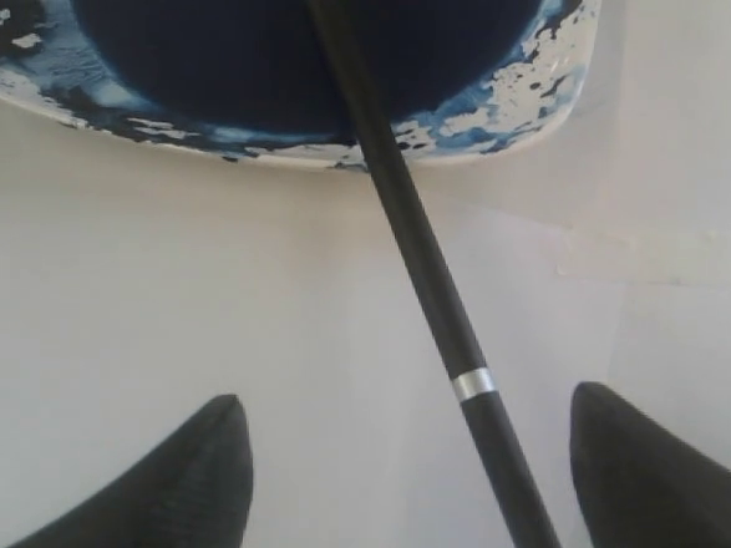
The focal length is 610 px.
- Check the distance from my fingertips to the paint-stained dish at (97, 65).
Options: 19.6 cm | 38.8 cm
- 19.6 cm
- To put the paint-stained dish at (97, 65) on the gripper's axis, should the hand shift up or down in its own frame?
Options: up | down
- up
